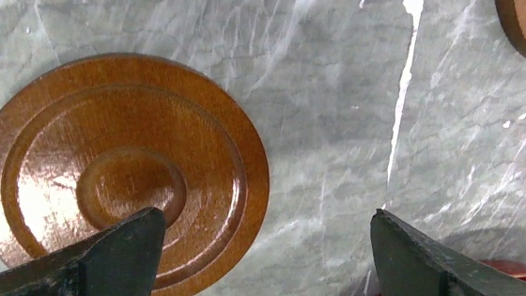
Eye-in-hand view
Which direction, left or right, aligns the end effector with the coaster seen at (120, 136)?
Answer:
left
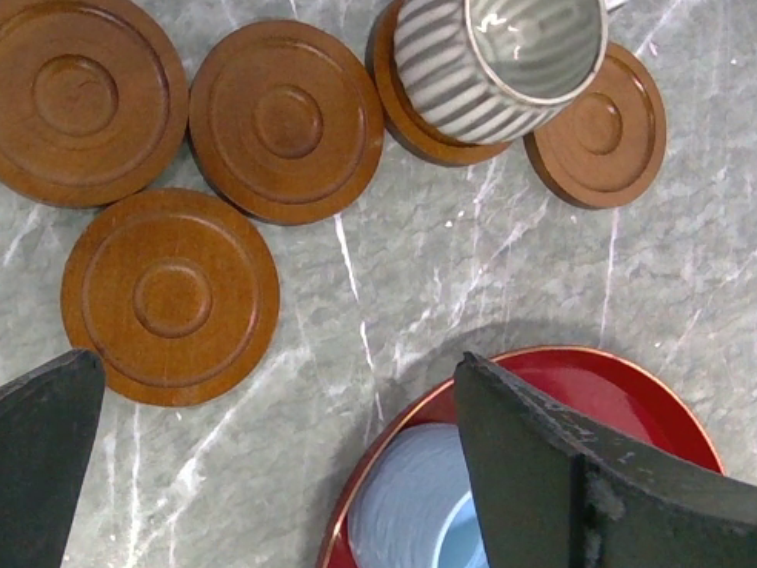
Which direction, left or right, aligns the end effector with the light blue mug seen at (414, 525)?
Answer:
right
